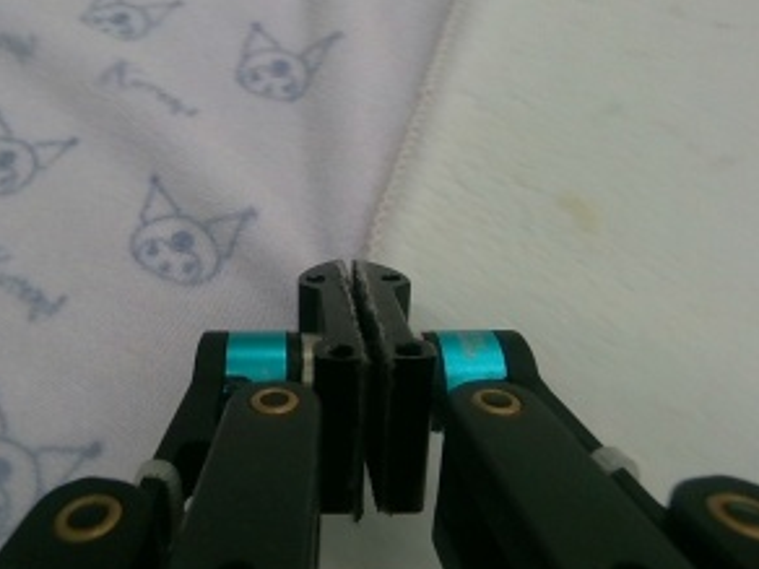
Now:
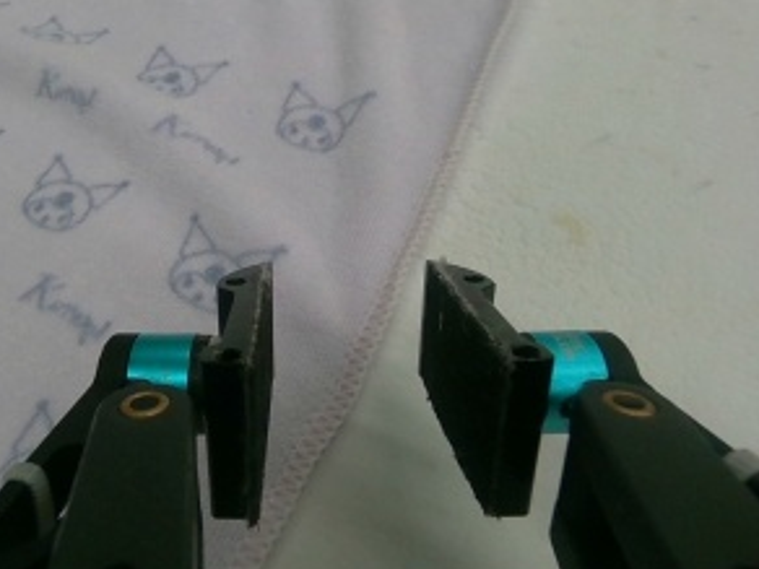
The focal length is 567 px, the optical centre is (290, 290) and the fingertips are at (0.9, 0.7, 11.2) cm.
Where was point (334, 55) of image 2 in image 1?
out of view
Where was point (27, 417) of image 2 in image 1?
out of view
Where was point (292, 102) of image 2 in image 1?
[253, 45]
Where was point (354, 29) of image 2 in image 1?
out of view
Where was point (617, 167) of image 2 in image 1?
[629, 142]
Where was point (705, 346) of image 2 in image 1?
[725, 348]
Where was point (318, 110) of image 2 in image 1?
[281, 54]
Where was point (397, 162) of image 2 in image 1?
[368, 110]
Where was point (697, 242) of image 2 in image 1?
[718, 230]
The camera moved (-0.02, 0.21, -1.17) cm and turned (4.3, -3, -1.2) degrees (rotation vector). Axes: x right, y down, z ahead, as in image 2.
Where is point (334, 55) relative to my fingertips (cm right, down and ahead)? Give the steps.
Same point in image 1: out of view, so can't triangulate
Depth by eye: about 18.5 cm
Right of the camera = (x - centre x) * depth / focal length = (334 - 290) * 18.5 / 567 = 1.4 cm
Down from the camera = (y - centre y) * depth / focal length = (55 - 290) * 18.5 / 567 = -7.7 cm
Offset = (right, down, depth) - fingertips = (1.4, -7.7, 18.5) - (0.9, 0.7, 11.2) = (0.5, -8.4, 7.3) cm
Would the fingertips close on that exact spot? no
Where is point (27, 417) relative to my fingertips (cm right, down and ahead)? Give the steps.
Same point in image 1: out of view, so can't triangulate
Depth by eye: about 12.9 cm
Right of the camera = (x - centre x) * depth / focal length = (27 - 290) * 12.9 / 567 = -6.0 cm
Down from the camera = (y - centre y) * depth / focal length = (417 - 290) * 12.9 / 567 = 2.9 cm
Offset = (right, down, depth) - fingertips = (-6.0, 2.9, 12.9) - (0.9, 0.7, 11.2) = (-6.9, 2.2, 1.7) cm
Would the fingertips close on that exact spot? no
